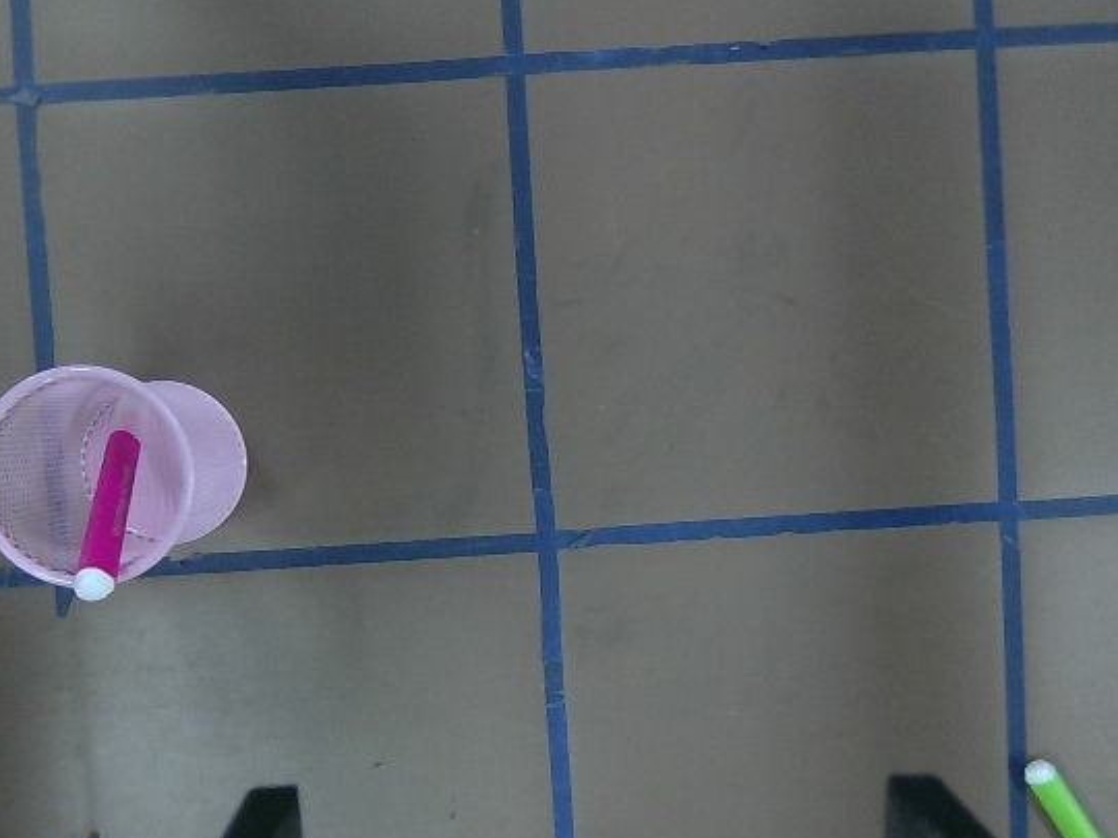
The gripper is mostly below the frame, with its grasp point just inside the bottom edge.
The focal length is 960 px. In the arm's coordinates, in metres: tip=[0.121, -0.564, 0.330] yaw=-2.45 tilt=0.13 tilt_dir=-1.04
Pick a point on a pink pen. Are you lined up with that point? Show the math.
Pink pen: pixel (104, 539)
Where the gripper would land: (529, 577)
Offset right in the image ~ -0.176 m
Offset up in the image ~ 0.031 m
Image right, in the arm's axes = (cos(yaw), sin(yaw)) = (cos(-2.45), sin(-2.45)) = (-0.770, -0.638)
Image up, in the arm's axes = (-sin(yaw), cos(yaw)) = (0.638, -0.770)
Move = offset right * image right + offset up * image up = -0.176 * (-0.770, -0.638) + 0.031 * (0.638, -0.770) = (0.155, 0.088) m
Target = tip + move = (0.121, -0.564) + (0.155, 0.088) = (0.276, -0.476) m
Distance to move = sqrt(0.155**2 + 0.088**2) = 0.178 m
Lined up (within 0.02 m)? 0.178 >= 0.02, so no
